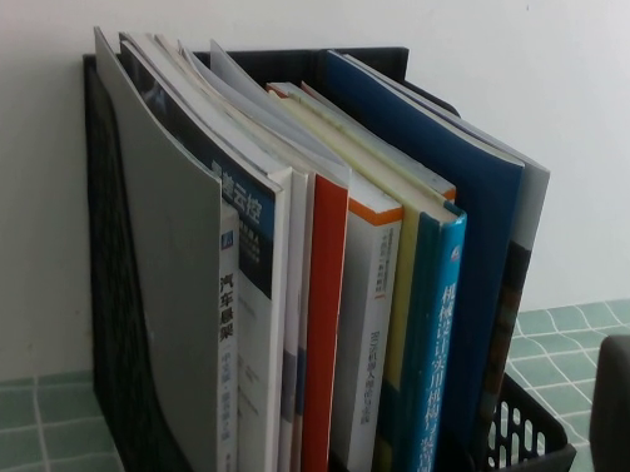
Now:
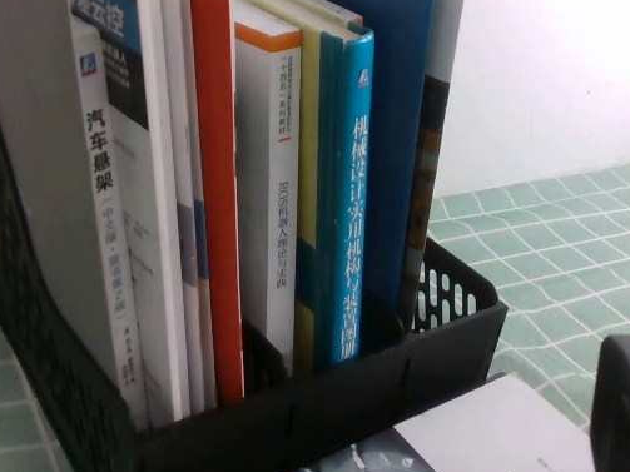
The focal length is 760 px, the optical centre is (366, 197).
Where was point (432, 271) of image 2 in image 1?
[504, 404]
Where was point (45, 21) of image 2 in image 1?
[196, 204]
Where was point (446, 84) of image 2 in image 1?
[528, 251]
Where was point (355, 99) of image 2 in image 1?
[446, 271]
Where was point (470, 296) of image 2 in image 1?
[540, 434]
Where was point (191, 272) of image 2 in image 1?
[288, 409]
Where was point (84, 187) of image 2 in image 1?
[209, 335]
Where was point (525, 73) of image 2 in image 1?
[605, 199]
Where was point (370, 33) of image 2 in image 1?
[463, 214]
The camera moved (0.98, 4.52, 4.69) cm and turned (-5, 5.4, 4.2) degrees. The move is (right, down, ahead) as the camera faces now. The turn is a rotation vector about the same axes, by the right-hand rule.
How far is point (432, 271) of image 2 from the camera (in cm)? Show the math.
In image 1: (504, 404)
Lens distortion: small
Corrected for the turn = (504, 404) rotated by (5, -5.4, -4.2) degrees = (441, 324)
Parallax in y = 324 - 271 = 53 px
Pixels from centre = 324 - 197 = 127 px
Depth = (focal length · move down - pixels from centre · move ahead) / parallax = (760 · 4.52 - 127 · 4.69) / 53 = (3435.2 - 595.63) / 53 = 2839.57 / 53 = 53.6 cm
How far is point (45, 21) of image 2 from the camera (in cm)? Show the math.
In image 1: (196, 204)
Lens distortion: small
Corrected for the turn = (196, 204) rotated by (5, -5.4, -4.2) degrees = (117, 152)
Parallax in y = 152 - 21 = 131 px
Pixels from centre = 152 - 197 = -45 px
Depth = (focal length · move down - pixels from centre · move ahead) / parallax = (760 · 4.52 - (-45) · 4.69) / 131 = (3435.2 - (-211.05)) / 131 = 3646.25 / 131 = 27.8 cm
